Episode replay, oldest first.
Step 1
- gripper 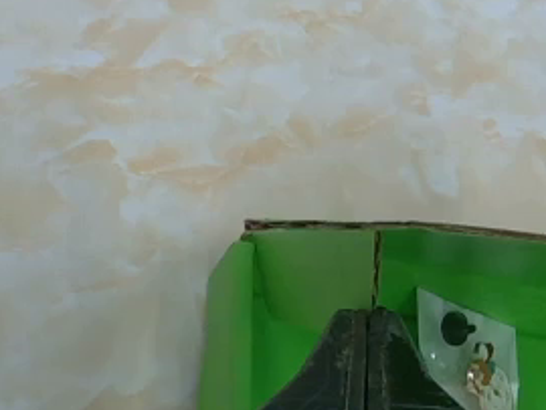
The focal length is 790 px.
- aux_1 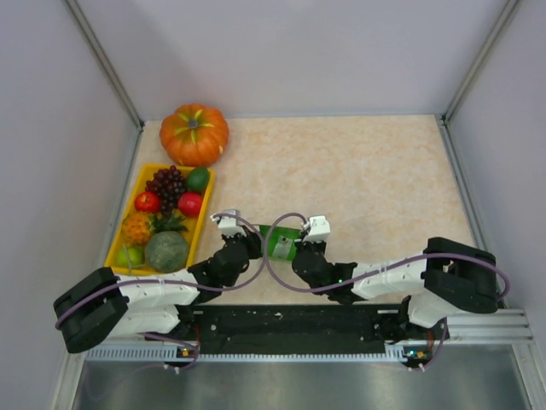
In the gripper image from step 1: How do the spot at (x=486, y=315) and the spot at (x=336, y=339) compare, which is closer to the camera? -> For the spot at (x=486, y=315) versus the spot at (x=336, y=339), closer to the camera is the spot at (x=336, y=339).
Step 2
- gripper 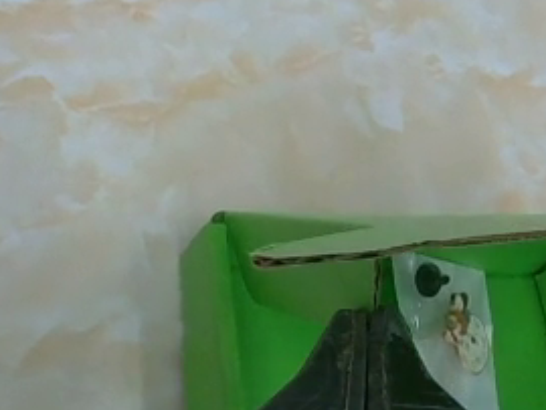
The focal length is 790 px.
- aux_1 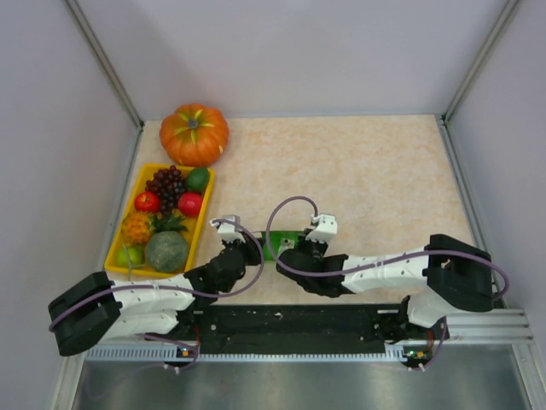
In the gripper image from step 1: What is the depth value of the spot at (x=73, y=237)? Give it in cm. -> By my estimate, the spot at (x=73, y=237) is 21.4 centimetres from the camera.
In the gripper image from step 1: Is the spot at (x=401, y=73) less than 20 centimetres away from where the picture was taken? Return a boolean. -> False
